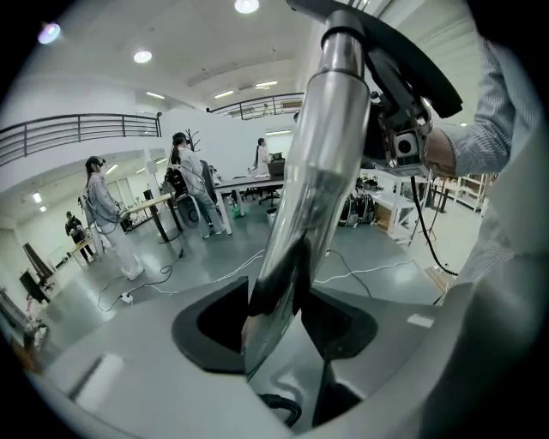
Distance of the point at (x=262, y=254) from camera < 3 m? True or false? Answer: true
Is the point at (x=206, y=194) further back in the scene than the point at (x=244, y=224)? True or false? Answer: false
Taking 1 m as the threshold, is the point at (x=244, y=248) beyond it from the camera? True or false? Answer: true
